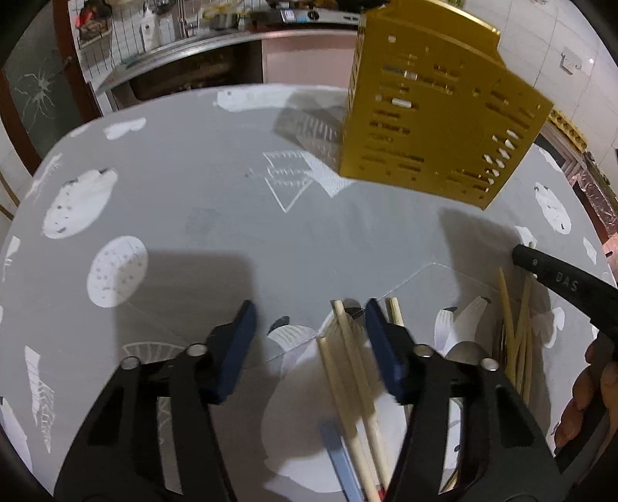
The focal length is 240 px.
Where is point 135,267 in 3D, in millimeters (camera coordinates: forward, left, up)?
(133, 119, -15)

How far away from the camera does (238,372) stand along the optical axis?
0.265 ft

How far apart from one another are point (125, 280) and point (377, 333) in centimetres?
16.0

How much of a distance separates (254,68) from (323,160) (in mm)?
893

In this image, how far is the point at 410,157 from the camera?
0.16m

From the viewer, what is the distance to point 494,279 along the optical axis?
14.4 centimetres

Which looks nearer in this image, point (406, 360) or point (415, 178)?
point (406, 360)

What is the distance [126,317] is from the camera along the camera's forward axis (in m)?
0.12

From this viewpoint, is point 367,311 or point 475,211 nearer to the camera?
point 367,311

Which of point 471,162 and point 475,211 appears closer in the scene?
point 471,162

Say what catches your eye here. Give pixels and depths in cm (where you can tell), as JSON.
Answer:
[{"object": "sink", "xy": [185, 50]}, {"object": "blue stick", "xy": [342, 460]}, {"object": "yellow slotted utensil holder", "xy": [437, 120], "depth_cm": 12.8}, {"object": "metal spoon", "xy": [463, 350], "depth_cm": 11.7}]

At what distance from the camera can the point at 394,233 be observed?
159mm

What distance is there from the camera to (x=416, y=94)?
11.6 centimetres

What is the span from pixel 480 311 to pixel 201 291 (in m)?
0.18

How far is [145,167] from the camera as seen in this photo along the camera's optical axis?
0.593ft

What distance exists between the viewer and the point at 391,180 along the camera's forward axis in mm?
182

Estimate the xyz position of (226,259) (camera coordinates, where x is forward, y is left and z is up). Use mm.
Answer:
(142, 51, -8)

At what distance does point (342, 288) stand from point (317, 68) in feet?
3.66
